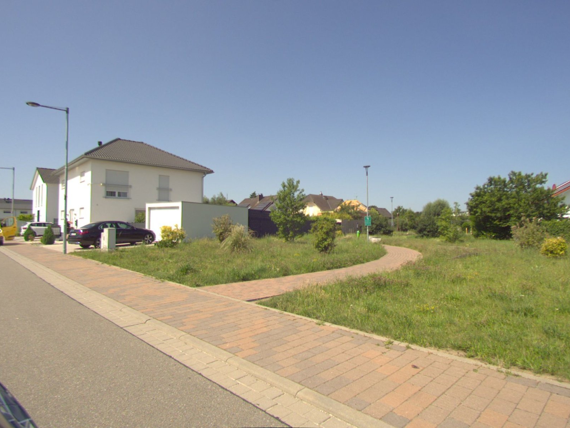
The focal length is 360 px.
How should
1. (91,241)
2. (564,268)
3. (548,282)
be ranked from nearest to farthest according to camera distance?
(548,282) < (564,268) < (91,241)

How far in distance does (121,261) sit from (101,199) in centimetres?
1500

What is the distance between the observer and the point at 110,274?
31.0 ft

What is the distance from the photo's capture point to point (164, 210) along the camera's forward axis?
22566mm

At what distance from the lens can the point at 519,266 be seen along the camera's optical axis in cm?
1008

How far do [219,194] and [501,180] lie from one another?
57.8 m

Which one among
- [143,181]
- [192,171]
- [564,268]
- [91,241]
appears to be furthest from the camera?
[192,171]

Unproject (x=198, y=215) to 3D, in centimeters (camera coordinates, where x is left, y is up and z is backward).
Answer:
(564, -12, -2303)

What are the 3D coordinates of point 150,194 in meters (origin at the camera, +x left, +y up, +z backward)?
(10.49, 1.50, -27.50)

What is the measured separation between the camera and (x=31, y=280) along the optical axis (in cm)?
874

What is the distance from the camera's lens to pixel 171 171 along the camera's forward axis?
28737mm

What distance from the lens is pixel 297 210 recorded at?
915 inches

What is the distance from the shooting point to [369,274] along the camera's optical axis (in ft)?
32.1

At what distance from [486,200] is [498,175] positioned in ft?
8.55

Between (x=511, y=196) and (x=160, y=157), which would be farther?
(x=511, y=196)

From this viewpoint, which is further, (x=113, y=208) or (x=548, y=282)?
(x=113, y=208)

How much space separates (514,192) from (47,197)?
45671 millimetres

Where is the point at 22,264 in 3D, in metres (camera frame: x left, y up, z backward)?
(9.33, -1.72, -12.43)

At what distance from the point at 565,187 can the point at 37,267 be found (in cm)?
4981

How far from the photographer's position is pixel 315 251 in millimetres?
17253

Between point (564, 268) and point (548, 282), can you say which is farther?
point (564, 268)

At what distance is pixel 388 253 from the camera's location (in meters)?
18.6

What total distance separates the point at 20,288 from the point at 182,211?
560 inches
